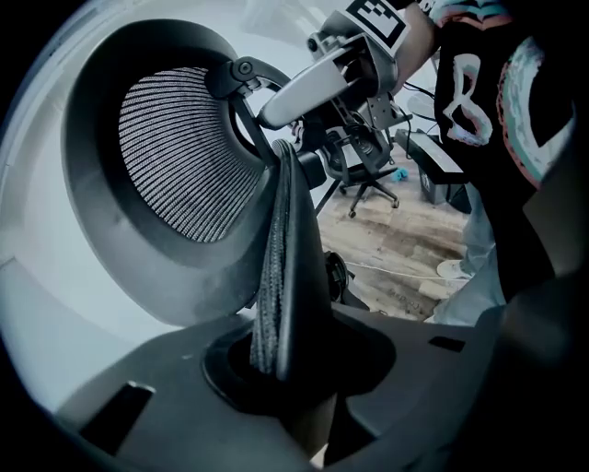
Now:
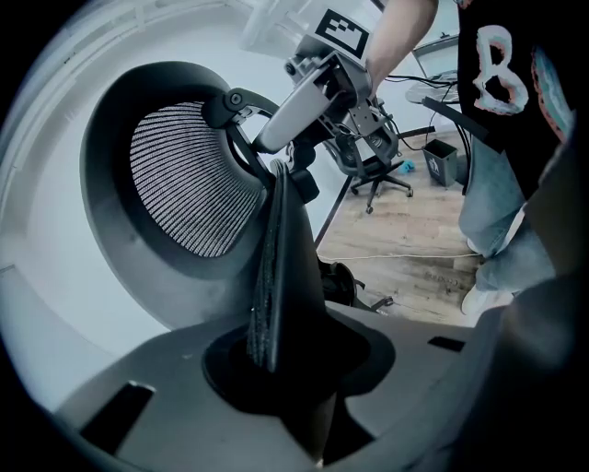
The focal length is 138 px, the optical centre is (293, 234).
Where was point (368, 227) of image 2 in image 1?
[347, 231]
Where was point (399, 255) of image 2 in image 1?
[370, 267]
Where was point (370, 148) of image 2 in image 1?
[357, 156]
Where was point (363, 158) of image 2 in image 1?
[348, 164]
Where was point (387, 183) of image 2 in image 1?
[375, 189]
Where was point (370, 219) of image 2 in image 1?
[351, 224]
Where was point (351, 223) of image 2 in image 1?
[332, 224]
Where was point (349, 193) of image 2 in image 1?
[337, 192]
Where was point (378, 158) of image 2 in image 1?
[365, 166]
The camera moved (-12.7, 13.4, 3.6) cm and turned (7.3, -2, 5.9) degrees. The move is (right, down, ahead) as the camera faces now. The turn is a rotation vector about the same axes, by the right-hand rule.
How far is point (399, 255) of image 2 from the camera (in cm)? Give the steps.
In image 1: (370, 267)
Lens distortion: too large to triangulate
Estimated depth ~ 79.1 cm
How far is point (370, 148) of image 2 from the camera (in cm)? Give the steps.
In image 1: (357, 156)
Lens distortion: too large to triangulate
Estimated depth ~ 74.8 cm
